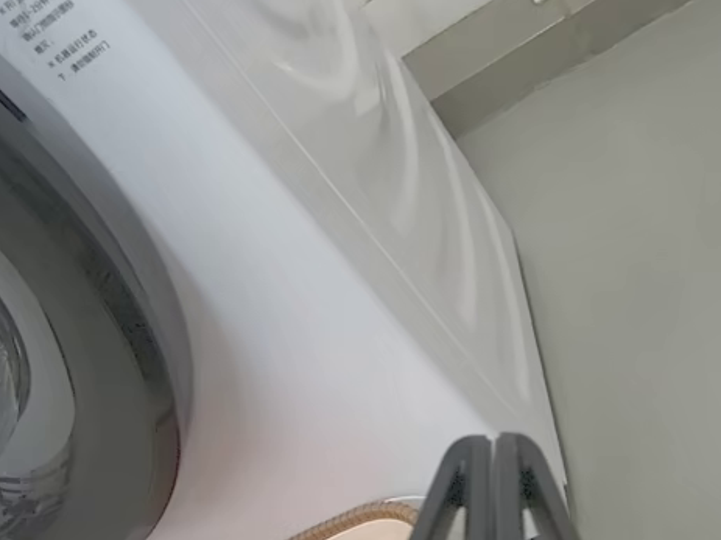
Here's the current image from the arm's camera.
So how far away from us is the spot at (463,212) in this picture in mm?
The photo places the spot at (463,212) at a depth of 770 millimetres.
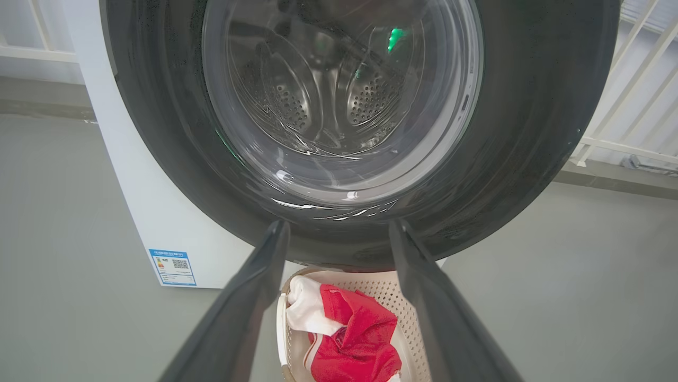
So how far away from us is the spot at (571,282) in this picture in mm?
The photo places the spot at (571,282) at a depth of 822 millimetres.
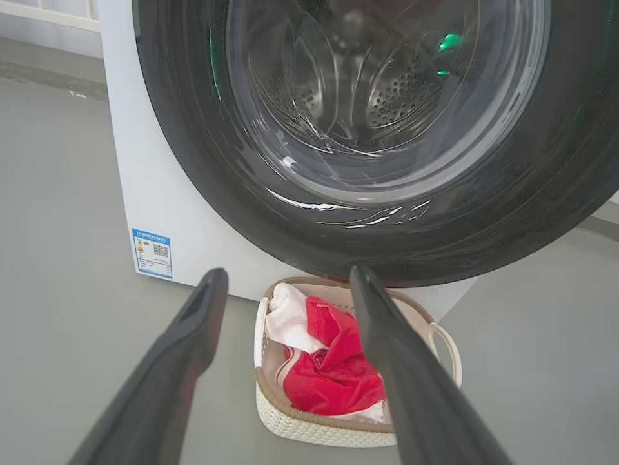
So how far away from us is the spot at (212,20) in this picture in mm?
The photo places the spot at (212,20) at a depth of 351 millimetres.
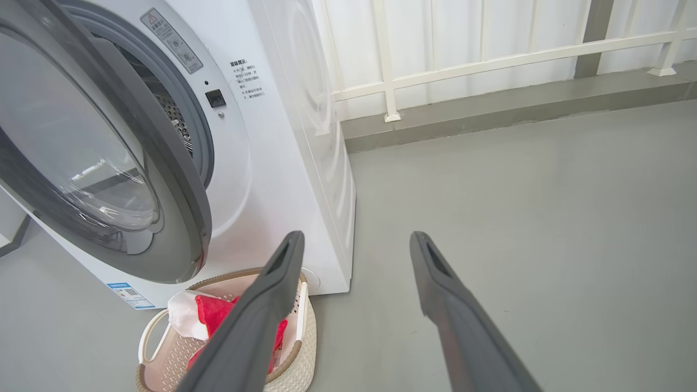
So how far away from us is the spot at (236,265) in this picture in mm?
The photo places the spot at (236,265) at a depth of 584 millimetres.
